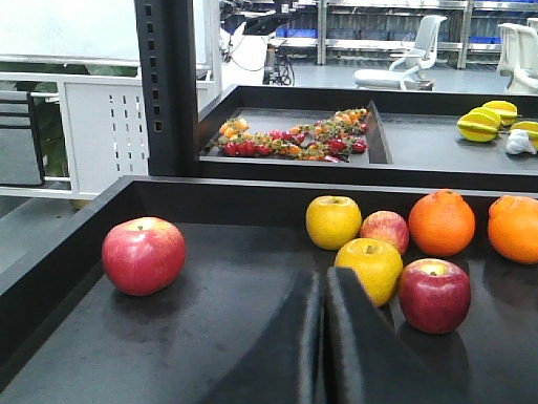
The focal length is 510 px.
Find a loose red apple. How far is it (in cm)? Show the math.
Position in the image: (433, 295)
Endpoints: (434, 259), (434, 334)
Size in pixels = 334 - 259 = 75 px
Actual size: about 8.1 cm
Depth = focal length * actual size / size in pixels = 510 * 8.1 / 75 = 55.1 cm
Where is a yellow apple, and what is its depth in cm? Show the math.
Position in the image: (368, 269)
Endpoints: (351, 242), (396, 285)
Size in pixels = sqrt((396 - 351)^2 + (285 - 242)^2) = 62 px
Actual size: about 7.5 cm
Depth = focal length * actual size / size in pixels = 510 * 7.5 / 62 = 61.7 cm
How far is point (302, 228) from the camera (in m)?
0.829
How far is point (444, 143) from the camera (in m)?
1.311
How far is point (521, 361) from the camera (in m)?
0.542
